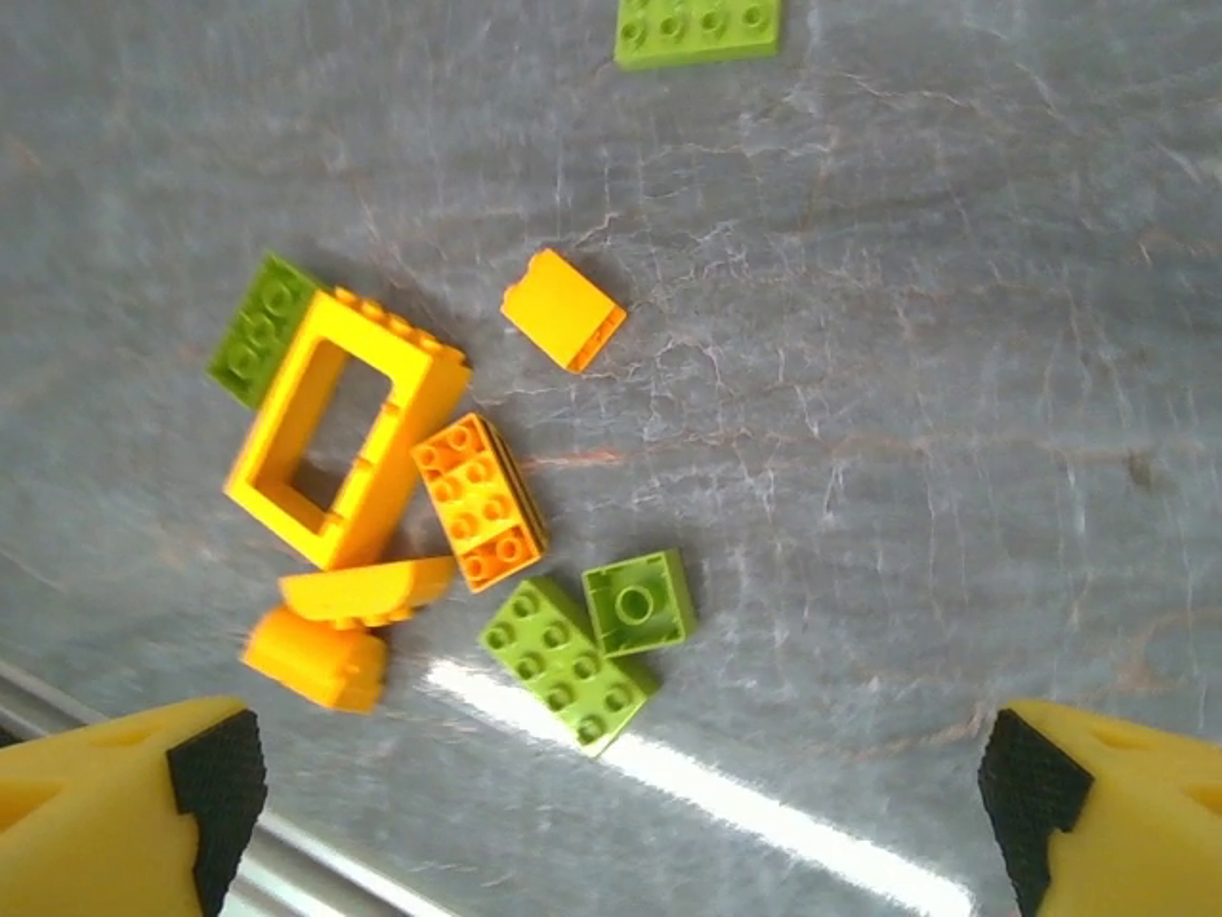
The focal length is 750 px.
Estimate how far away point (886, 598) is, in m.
0.257
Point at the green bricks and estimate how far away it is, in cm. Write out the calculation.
Pixel: (573, 660)
Edge pixels: (502, 605), (630, 723)
Span in the image = sqrt((630 - 502)^2 + (723 - 605)^2) = 174 px
Actual span ≈ 6.4 cm
Distance = focal length * actual span / span in the image = 750 * 6.4 / 174 = 27.6 cm
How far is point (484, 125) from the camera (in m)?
0.323
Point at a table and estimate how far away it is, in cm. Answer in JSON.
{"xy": [917, 383], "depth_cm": 25.9}
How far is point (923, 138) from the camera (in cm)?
26.3
